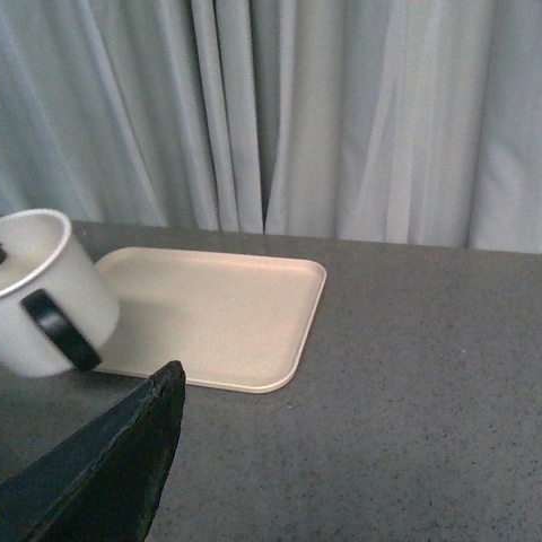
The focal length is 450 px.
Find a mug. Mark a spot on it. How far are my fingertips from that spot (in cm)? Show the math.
Where the fingertips would meet: at (369, 377), depth ≈ 10.0 cm
Mug: at (44, 305), depth ≈ 30.3 cm
Ahead = object depth - fingertip depth = 30.3 - 10.0 = 20.3 cm
Right of the fingertips ≈ -20.5 cm
Down from the fingertips ≈ -0.3 cm
Straight-line distance = sqrt(ahead^2 + right^2 + down^2) = sqrt(20.3^2 + (-20.5)^2 + (-0.3)^2) = 28.9 cm
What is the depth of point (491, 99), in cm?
52.7
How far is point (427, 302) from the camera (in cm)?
53.9
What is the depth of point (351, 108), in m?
0.552
